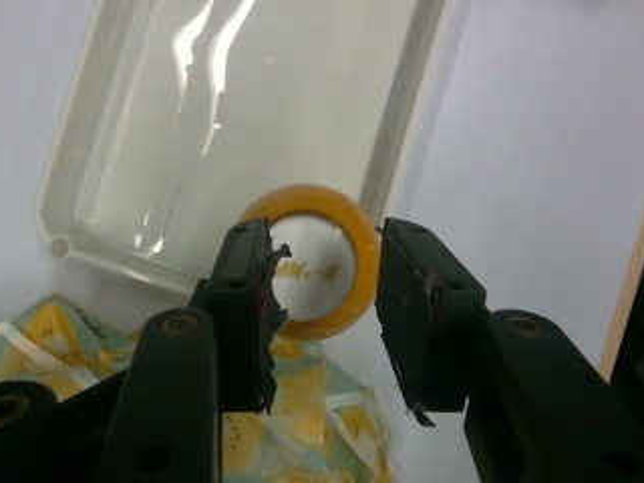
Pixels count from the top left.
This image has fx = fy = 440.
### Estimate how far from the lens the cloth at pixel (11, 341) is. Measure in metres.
0.227m

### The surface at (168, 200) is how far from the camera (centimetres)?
28.6cm

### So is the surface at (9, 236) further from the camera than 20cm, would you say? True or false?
true

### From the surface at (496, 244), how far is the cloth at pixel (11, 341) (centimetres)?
29.7cm

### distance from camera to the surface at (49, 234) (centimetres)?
25.0cm

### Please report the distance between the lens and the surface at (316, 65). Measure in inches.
11.4in

